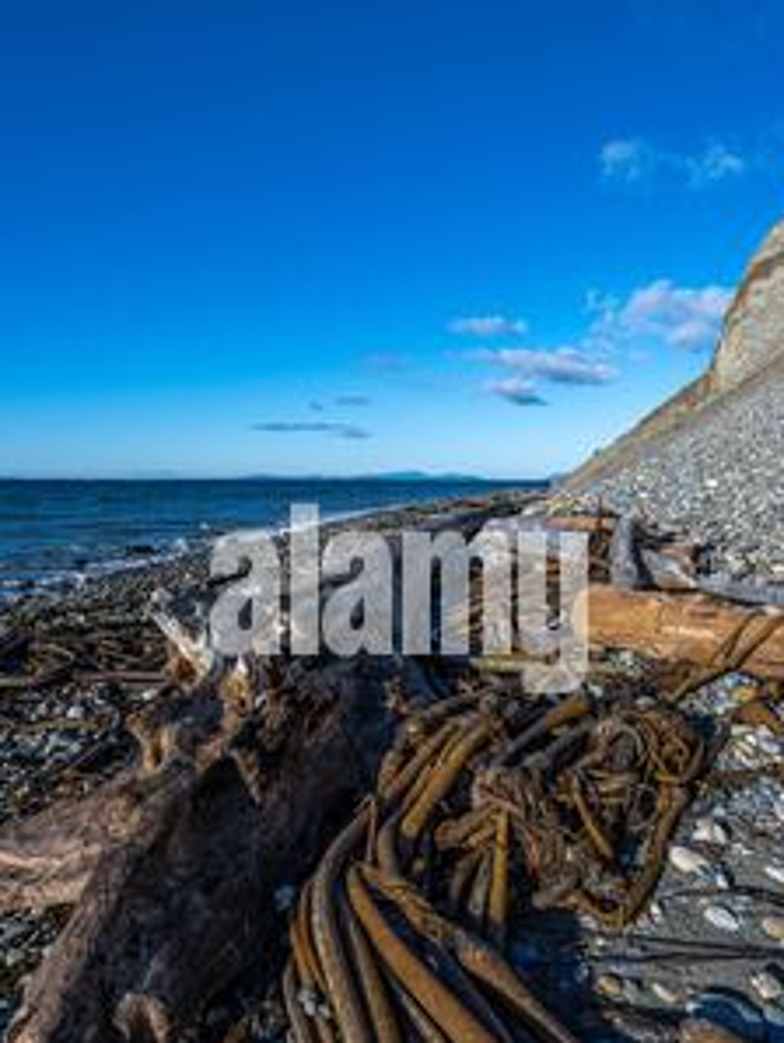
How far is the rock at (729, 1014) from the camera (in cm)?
383.5
